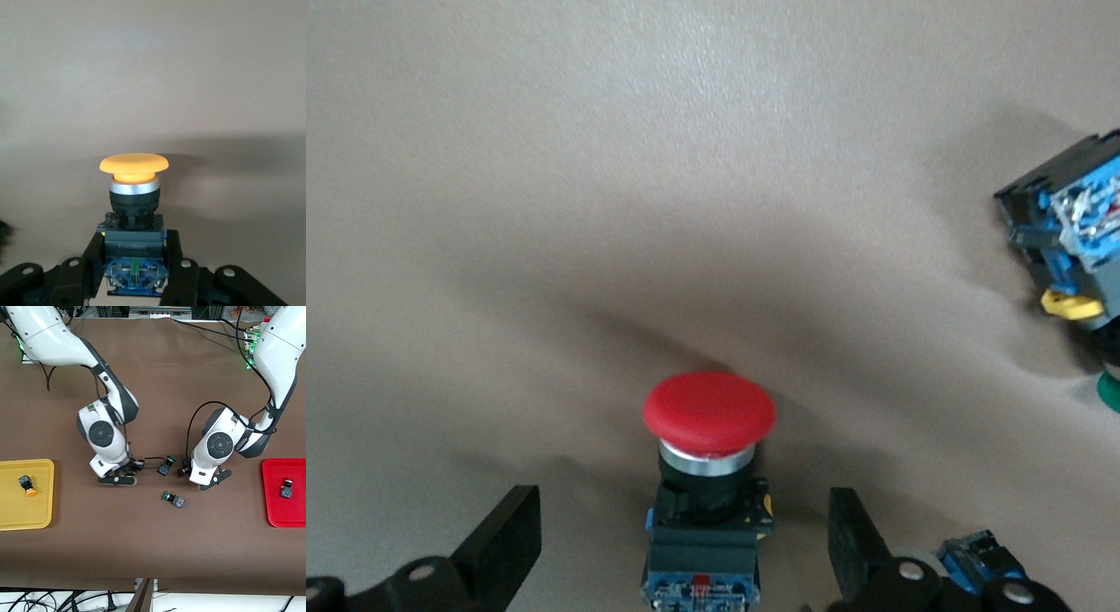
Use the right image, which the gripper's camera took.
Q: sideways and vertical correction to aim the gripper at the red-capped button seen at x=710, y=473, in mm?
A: right: 8, then up: 19
